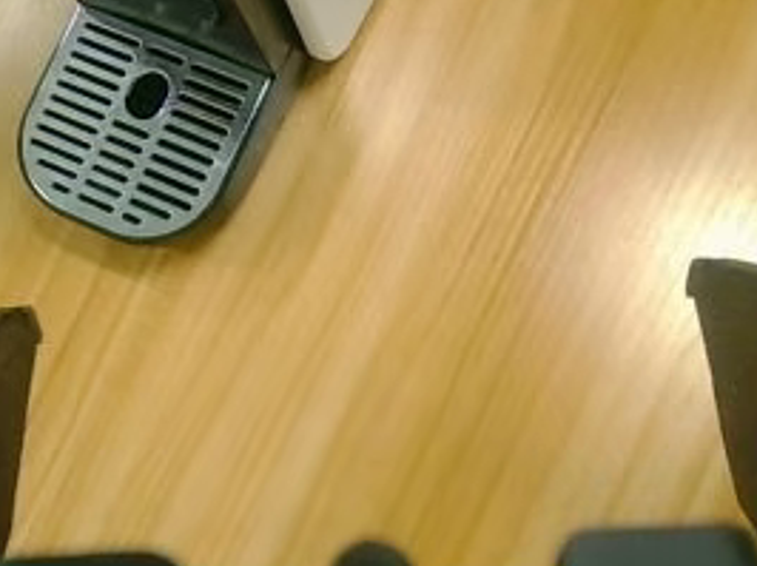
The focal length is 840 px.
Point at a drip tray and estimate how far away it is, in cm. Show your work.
Pixel: (143, 129)
Opposite edges: (93, 228), (177, 38)
Span in pixels = sqrt((177 - 93)**2 + (228 - 38)**2) = 208 px
Actual span ~ 7.6 cm
Depth = focal length * actual span / span in pixels = 840 * 7.6 / 208 = 30.7 cm
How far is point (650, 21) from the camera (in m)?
0.309
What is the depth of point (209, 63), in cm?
30.5
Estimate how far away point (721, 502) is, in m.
0.283
